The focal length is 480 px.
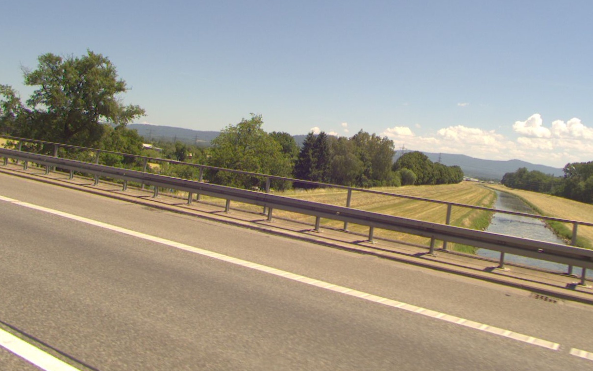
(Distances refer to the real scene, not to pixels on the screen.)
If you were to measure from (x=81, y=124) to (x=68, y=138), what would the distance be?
368 centimetres

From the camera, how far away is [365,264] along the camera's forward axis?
8470 millimetres

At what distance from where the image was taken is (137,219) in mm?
10495

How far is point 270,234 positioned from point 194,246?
8.56 feet

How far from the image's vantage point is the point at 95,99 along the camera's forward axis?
57409 millimetres

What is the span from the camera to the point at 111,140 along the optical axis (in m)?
60.3

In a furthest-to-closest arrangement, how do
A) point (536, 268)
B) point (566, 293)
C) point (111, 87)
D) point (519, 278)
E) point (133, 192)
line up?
point (111, 87), point (133, 192), point (536, 268), point (519, 278), point (566, 293)

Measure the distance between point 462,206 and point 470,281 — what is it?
93.2 inches

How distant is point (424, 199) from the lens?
10539 mm

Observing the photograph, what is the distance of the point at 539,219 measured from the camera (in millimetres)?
9335

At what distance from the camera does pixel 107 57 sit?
61181mm

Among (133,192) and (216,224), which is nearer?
(216,224)

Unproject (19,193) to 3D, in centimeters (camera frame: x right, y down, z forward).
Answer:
(-688, 19, 1229)

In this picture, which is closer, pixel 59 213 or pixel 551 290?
pixel 551 290

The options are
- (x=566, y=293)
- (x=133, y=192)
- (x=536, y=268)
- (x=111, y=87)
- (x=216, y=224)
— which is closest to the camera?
(x=566, y=293)

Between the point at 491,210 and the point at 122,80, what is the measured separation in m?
57.2

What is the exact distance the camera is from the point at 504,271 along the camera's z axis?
28.7 feet

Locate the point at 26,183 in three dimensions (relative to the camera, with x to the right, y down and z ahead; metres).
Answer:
(-8.08, -0.07, 14.77)

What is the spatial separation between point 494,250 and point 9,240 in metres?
7.81

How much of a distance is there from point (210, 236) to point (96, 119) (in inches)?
2312

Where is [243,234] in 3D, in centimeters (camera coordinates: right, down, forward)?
(-108, 97, 1009)

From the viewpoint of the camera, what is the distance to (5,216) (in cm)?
868

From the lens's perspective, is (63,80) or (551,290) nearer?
(551,290)
